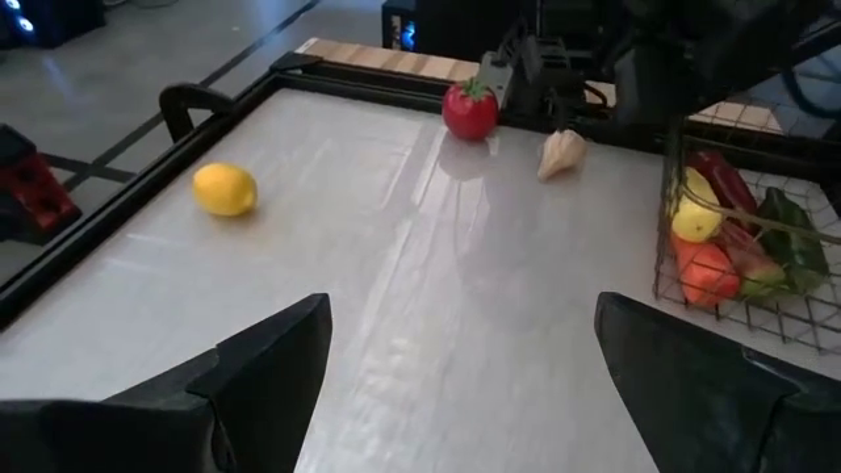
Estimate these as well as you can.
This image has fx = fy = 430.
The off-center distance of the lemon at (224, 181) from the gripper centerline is 0.202 m to the left.
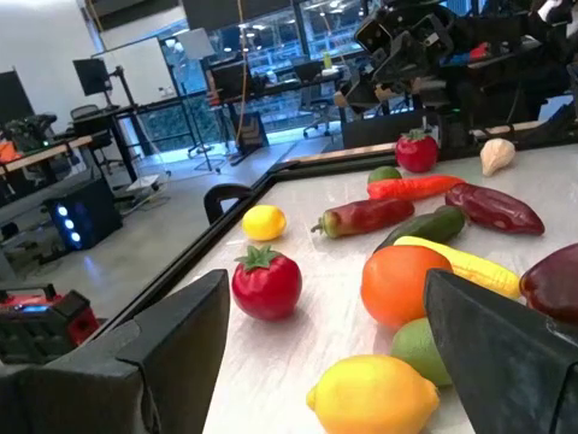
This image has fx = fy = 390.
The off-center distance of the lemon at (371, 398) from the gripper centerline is 0.036 m to the right.
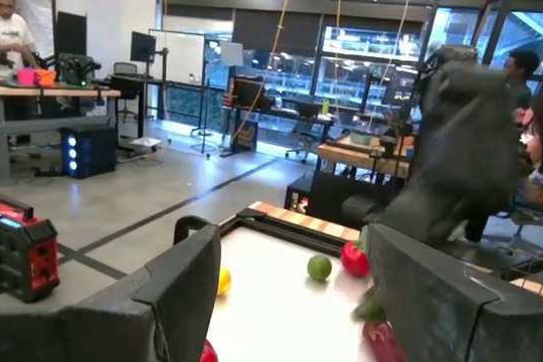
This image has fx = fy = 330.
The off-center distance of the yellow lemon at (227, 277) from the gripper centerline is 0.070 m to the left.
